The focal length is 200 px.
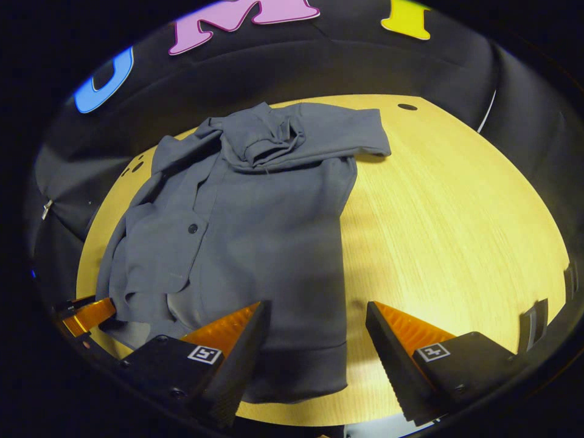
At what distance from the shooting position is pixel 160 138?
54.3cm

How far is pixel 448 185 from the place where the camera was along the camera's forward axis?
0.669ft

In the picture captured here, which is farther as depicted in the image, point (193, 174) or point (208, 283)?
point (193, 174)

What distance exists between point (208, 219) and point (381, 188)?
227mm

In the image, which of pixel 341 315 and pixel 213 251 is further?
pixel 213 251

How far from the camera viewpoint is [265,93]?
0.460 m

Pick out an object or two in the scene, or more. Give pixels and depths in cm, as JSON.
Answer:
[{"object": "tabletop", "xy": [454, 231], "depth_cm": 16.4}, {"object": "bunched sleeve", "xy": [271, 143], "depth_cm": 27.0}, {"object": "shirt", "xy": [253, 231], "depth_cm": 21.8}]

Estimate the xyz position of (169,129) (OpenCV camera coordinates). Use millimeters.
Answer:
(-438, -351, 511)

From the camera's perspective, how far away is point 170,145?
1.139 ft

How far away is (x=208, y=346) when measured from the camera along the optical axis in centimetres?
7.6

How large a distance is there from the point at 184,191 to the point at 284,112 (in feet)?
1.016

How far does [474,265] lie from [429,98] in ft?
2.191

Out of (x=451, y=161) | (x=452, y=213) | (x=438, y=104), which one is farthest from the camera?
(x=438, y=104)

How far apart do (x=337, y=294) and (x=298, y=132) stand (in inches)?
10.59

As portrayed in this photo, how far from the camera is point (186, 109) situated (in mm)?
446

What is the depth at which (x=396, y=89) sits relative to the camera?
43.0cm

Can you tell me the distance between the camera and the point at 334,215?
209 mm

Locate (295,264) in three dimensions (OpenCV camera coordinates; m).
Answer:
(0.003, 0.049, 0.183)
